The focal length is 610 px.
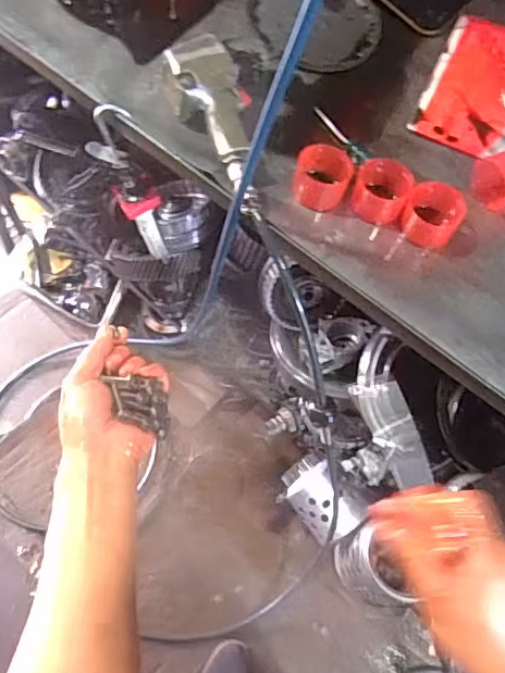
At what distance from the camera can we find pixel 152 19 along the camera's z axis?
3.055 ft

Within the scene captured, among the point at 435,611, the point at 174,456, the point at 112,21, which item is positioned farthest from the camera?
the point at 174,456

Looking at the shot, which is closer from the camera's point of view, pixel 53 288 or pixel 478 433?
pixel 478 433

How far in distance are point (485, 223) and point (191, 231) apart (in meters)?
0.492

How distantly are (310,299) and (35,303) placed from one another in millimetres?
777

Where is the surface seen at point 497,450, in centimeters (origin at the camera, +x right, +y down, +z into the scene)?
(40.2, 18.7, 99.8)

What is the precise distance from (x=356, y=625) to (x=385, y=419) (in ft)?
1.907

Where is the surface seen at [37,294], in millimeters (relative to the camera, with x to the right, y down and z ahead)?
(-523, -104, 1475)

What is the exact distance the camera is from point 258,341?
3.754ft

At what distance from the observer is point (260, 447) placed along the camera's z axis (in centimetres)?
137.3

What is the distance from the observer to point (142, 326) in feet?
4.889

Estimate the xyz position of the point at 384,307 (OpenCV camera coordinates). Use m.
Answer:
(0.148, -0.033, 0.678)

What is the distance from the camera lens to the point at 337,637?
1280mm

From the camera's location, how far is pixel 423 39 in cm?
89.2

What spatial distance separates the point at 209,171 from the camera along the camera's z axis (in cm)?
74.8

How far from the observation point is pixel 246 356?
115.5cm

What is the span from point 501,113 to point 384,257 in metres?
0.286

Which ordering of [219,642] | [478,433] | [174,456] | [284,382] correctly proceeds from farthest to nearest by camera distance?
[174,456] → [219,642] → [284,382] → [478,433]

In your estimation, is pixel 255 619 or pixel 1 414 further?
pixel 1 414

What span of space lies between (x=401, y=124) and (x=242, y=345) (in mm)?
509

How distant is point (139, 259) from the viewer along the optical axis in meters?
1.076

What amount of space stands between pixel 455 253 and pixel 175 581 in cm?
92.4

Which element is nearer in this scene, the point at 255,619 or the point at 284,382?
the point at 284,382
